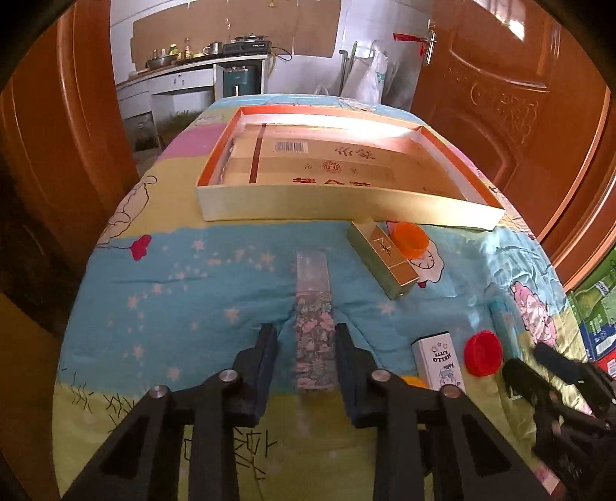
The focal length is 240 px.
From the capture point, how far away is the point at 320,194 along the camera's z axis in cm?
16.3

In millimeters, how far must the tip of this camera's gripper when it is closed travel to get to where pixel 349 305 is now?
32

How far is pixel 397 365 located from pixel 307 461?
0.235 feet

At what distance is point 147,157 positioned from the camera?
4.795 feet

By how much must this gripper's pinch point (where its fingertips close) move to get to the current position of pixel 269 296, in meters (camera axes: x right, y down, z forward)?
(-0.021, -0.019, 0.009)

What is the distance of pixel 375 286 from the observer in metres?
0.15

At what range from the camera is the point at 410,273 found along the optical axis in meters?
0.14

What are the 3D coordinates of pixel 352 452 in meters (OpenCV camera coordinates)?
(0.023, 0.091, 0.090)

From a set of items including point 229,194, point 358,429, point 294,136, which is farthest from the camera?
point 294,136

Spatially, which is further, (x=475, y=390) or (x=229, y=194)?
(x=229, y=194)

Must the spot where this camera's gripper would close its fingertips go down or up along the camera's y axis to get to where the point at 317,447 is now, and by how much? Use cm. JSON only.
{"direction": "down", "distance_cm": 5.1}

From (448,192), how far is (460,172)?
50mm

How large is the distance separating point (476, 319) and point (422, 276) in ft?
0.18

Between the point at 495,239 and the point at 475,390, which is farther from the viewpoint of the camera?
the point at 495,239

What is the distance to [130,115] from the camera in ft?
3.68

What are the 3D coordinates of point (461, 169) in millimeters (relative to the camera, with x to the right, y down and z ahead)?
(207, -133, 244)

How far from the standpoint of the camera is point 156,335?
11.4cm

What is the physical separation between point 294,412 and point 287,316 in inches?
2.14

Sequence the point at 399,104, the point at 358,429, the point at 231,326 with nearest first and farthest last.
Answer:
the point at 358,429 → the point at 231,326 → the point at 399,104

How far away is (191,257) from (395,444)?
0.16 m

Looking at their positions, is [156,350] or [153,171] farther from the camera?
[153,171]

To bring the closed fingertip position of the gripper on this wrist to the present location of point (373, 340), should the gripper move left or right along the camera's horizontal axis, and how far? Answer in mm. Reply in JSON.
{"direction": "right", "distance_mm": 39}

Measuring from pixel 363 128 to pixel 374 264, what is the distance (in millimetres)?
280

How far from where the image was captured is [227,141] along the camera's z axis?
22.5cm

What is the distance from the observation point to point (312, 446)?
0.300 ft

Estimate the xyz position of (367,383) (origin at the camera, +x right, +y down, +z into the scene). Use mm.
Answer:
(22, 40, 75)

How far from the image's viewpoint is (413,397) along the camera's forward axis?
6.6 cm
